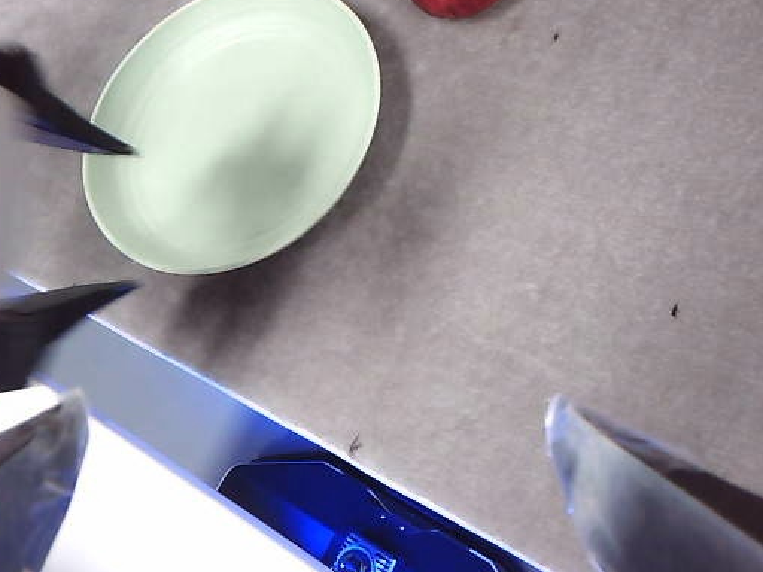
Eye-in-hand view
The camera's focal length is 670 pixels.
[request] left or right: which way must the green plate @ (243, 102) shift to be centred horizontally in the frame?
[reply] Right
[request] Is the width of the green plate @ (243, 102) greater than 0.1 metres?
[reply] Yes
